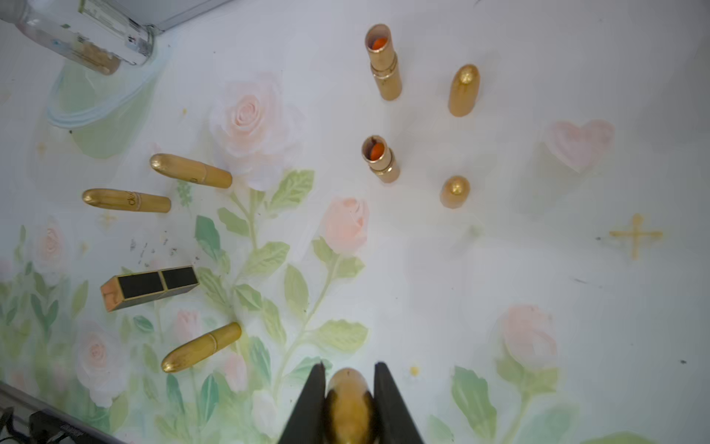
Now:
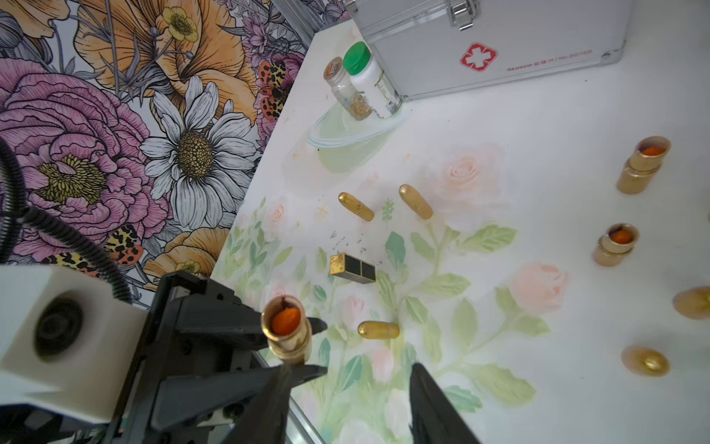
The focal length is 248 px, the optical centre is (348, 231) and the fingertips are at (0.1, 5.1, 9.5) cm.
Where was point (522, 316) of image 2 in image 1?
[340, 261]
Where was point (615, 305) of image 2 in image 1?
[405, 218]
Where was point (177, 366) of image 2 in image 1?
out of view
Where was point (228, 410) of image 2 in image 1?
out of view
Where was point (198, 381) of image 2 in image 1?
out of view
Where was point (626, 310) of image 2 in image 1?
[413, 219]
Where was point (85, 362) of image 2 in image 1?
out of view
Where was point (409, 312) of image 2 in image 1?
[244, 303]
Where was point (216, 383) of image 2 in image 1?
out of view
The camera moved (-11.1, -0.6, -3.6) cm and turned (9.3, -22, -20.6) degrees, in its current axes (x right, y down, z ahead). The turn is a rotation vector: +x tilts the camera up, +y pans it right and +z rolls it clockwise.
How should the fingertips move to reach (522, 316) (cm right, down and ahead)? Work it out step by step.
Match in image 1: (340, 261)
Lens distortion: small
With the camera's turn undone = (340, 261) rotated by (-9.3, 22, 20.6) degrees = (419, 318)
Parallax in x = 419 - 522 = -103 px
Pixels from centre = 419 - 348 = 71 px
Depth = (focal length · move right - pixels from centre · move ahead) / parallax = (248 · (-11.1) - 71 · (-3.6)) / (-103) = (-2752.8 - (-255.6)) / (-103) = -2497.2 / (-103) = 24.2 cm
Right of the camera ≈ 17.0 cm
Down from the camera ≈ 7.7 cm
From the fingertips = (right, down, depth) - fingertips = (17.0, 7.7, 24.2) - (0.1, 5.1, 9.5) = (16.9, 2.6, 14.7) cm
Is that point where the fingertips would close? no
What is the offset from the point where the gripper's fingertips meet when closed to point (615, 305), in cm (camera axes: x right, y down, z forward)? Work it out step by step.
Match in image 1: (405, 218)
Lens distortion: small
With the camera's turn undone = (405, 218) rotated by (-9.3, 22, 20.6) degrees = (514, 304)
Parallax in x = 514 - 615 = -101 px
Pixels from centre = 514 - 348 = 166 px
Depth = (focal length · move right - pixels from centre · move ahead) / parallax = (248 · (-11.1) - 166 · (-3.6)) / (-101) = (-2752.8 - (-597.6)) / (-101) = -2155.2 / (-101) = 21.3 cm
Right of the camera ≈ 23.0 cm
Down from the camera ≈ 5.9 cm
From the fingertips = (right, down, depth) - fingertips = (23.0, 5.9, 21.3) - (0.1, 5.1, 9.5) = (22.9, 0.8, 11.8) cm
Is that point where the fingertips would close? no
